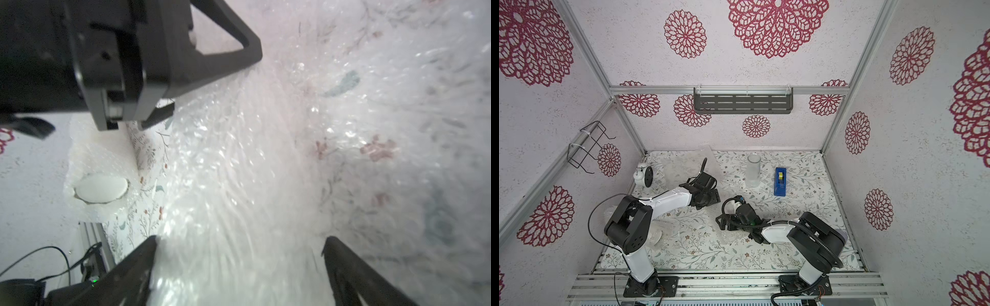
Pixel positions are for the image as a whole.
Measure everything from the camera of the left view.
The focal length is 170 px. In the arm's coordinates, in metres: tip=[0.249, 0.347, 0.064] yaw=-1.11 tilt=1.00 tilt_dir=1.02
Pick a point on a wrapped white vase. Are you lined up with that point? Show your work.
Wrapped white vase: pixel (101, 188)
Going straight down, the gripper lands at: (285, 238)
Gap right in the picture ≈ -0.285 m
Gap up in the picture ≈ 0.050 m
Picture right, in the arm's axes = (cos(yaw), sin(yaw)) = (cos(-1.11), sin(-1.11)) = (0.445, -0.896)
Picture up, in the arm's axes = (-sin(yaw), cos(yaw)) = (0.896, 0.445)
Move = gap right × picture right + gap up × picture up = -0.285 × (0.445, -0.896) + 0.050 × (0.896, 0.445) = (-0.082, 0.278) m
Goal = tip + move = (0.249, 0.347) + (-0.082, 0.278) = (0.167, 0.625) m
Distance to move = √((-0.082)² + 0.278²) = 0.290 m
Lined up (within 0.02 m)? 0.290 ≥ 0.02, so no
